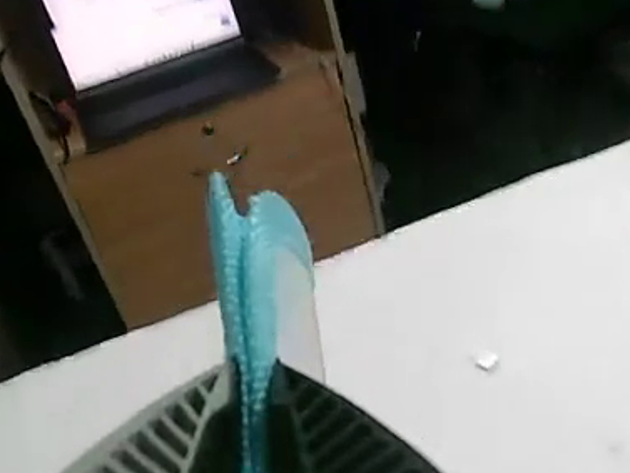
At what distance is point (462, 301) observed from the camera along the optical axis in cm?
50.5

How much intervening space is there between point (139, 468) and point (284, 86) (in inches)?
52.58

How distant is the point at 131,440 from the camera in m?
0.106

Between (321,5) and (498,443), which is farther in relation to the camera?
(321,5)

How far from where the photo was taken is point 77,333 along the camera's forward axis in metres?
1.903

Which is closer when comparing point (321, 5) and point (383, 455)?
point (383, 455)

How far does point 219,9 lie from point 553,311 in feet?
3.934

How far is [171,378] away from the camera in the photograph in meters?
0.517

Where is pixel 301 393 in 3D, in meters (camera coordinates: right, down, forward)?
(-0.002, 0.025, 0.123)

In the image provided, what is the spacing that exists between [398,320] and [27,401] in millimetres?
272

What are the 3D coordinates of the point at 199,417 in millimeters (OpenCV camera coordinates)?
(-18, 27, 115)

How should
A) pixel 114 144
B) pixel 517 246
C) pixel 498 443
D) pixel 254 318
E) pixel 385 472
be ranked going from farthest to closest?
1. pixel 114 144
2. pixel 517 246
3. pixel 498 443
4. pixel 254 318
5. pixel 385 472

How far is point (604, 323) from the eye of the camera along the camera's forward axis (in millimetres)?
453

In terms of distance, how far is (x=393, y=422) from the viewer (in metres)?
0.428

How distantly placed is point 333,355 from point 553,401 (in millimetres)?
142

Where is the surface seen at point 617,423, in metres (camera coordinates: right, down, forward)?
(0.152, 0.094, 0.388)

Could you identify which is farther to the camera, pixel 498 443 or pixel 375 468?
pixel 498 443

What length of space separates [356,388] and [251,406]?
0.336 metres

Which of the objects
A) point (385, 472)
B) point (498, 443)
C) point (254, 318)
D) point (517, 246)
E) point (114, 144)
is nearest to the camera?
point (385, 472)

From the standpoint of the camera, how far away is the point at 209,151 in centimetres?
141.7

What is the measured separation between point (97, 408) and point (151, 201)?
0.953 m

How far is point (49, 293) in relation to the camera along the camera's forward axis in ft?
6.476

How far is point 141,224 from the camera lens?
1.444 m
